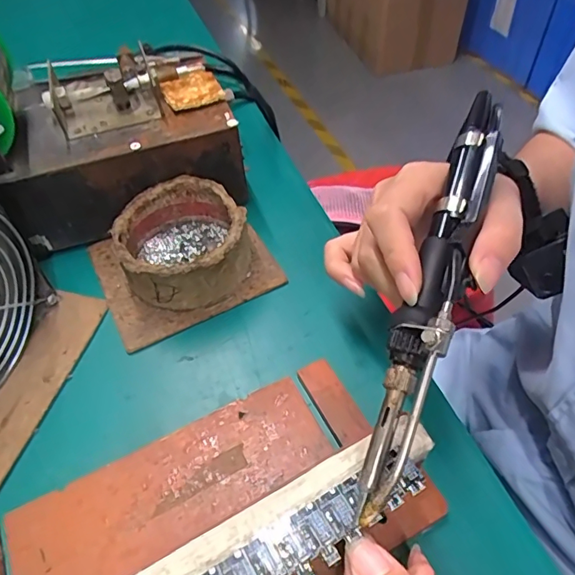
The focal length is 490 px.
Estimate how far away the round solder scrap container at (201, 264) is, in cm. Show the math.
Edges: (112, 241), (250, 241)
Real span across the view ≈ 9.0 cm
Apparent span = 250 − 112 = 138 px
Depth = focal length × real span ÷ apparent span = 490 × 9.0 ÷ 138 = 32.0 cm
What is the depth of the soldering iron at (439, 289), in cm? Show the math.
Edges: (489, 94), (365, 526)
Real span across the view ≈ 19.6 cm
Apparent span = √((489 − 365)² + (526 − 94)²) = 449 px
Depth = focal length × real span ÷ apparent span = 490 × 19.6 ÷ 449 = 21.4 cm
